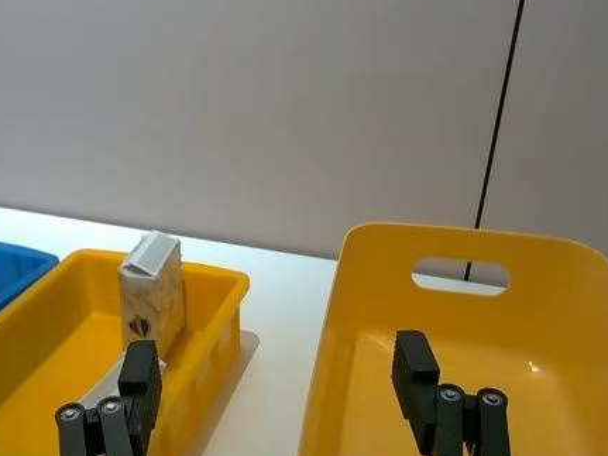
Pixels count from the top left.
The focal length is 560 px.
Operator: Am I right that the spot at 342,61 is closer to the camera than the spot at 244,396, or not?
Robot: no
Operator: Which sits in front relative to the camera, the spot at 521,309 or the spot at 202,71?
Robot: the spot at 521,309
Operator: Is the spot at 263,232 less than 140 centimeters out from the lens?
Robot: yes
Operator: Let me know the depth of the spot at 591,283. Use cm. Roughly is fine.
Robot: 44 centimeters
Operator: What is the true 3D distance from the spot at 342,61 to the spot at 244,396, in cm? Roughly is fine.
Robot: 34 centimeters
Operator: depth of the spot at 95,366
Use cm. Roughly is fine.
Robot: 47 centimeters
